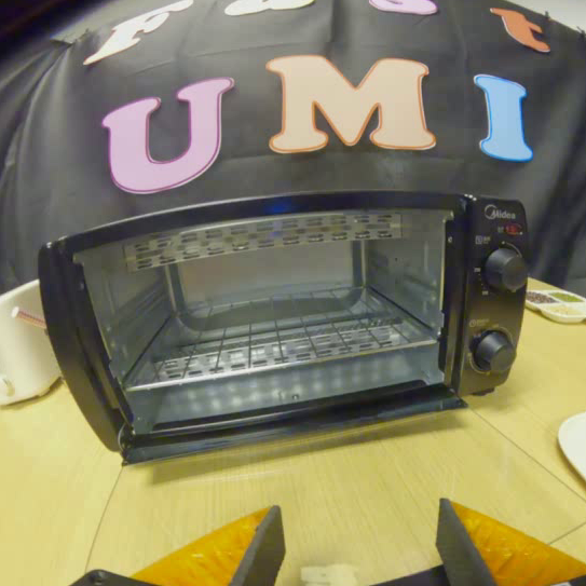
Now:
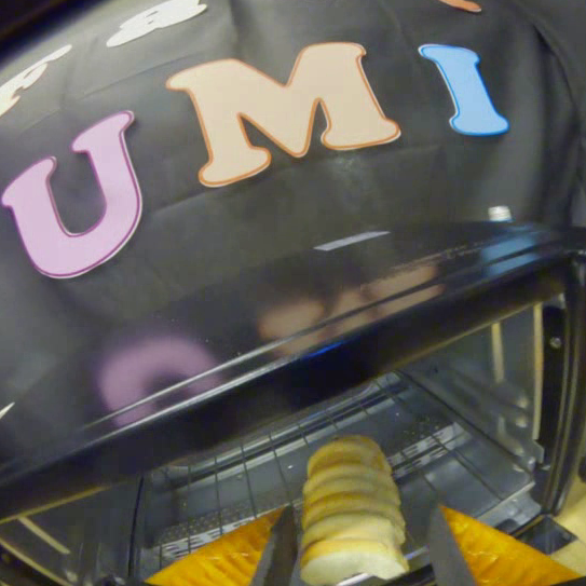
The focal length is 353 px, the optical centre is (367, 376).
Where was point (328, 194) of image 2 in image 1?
[363, 178]
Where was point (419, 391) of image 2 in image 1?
[382, 301]
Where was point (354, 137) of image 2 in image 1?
[396, 140]
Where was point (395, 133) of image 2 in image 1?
[430, 143]
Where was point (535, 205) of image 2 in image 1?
[537, 226]
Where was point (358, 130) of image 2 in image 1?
[401, 135]
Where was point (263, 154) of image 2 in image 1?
[323, 137]
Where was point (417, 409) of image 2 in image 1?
[375, 317]
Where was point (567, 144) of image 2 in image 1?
out of view
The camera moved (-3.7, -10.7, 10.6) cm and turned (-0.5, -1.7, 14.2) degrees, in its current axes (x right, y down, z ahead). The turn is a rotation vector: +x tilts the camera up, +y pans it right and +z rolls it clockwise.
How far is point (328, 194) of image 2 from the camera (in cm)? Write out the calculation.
In image 1: (363, 178)
Lens distortion: too large to triangulate
Depth by eye ≈ 49.3 cm
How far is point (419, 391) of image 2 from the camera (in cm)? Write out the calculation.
In image 1: (382, 301)
Lens distortion: too large to triangulate
Depth by eye ≈ 28.4 cm
